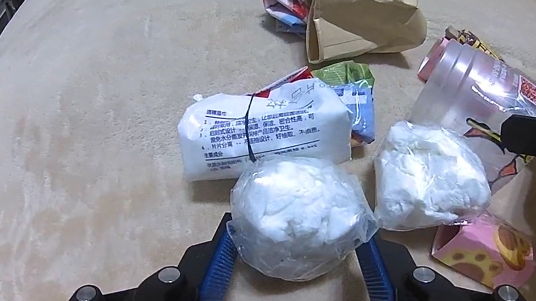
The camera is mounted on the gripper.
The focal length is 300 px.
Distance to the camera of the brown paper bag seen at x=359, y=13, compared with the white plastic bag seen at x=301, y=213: farther.
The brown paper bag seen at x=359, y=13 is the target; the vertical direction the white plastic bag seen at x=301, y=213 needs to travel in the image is up.
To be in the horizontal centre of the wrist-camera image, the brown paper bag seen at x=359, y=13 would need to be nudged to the left.
